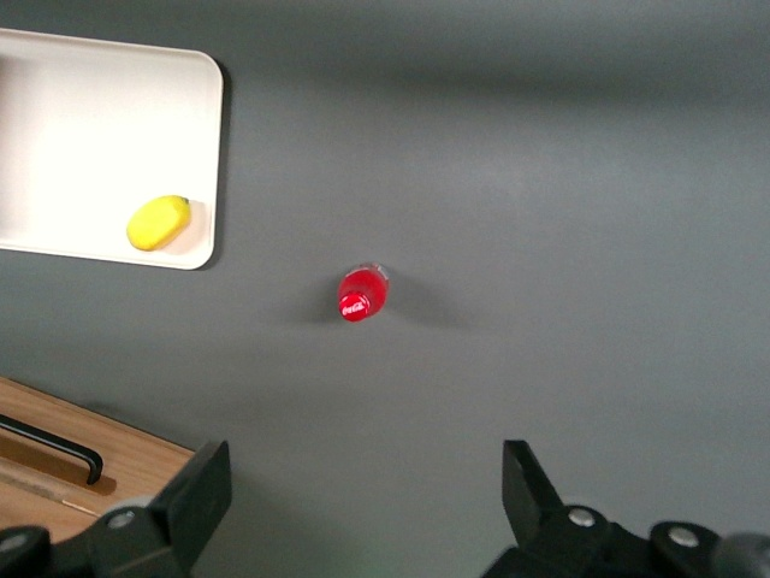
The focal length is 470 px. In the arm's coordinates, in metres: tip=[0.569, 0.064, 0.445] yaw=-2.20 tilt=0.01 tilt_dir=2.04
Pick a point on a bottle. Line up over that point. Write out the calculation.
Bottle: pixel (362, 294)
Where the gripper would land: (383, 298)
Error right in the image ≈ -0.018 m
Error up in the image ≈ 0.013 m
Image right, in the arm's axes = (cos(yaw), sin(yaw)) = (cos(-2.20), sin(-2.20)) = (-0.589, -0.808)
Image up, in the arm's axes = (-sin(yaw), cos(yaw)) = (0.808, -0.589)
Move = error right × image right + error up × image up = -0.018 × (-0.589, -0.808) + 0.013 × (0.808, -0.589) = (0.021, 0.007) m
Goal = tip + move = (0.569, 0.064) + (0.021, 0.007) = (0.590, 0.071) m
Length of the move = √(0.021² + 0.007²) = 0.022 m
Lined up before the move (within 0.02 m)? 0.022 ≥ 0.02, so no
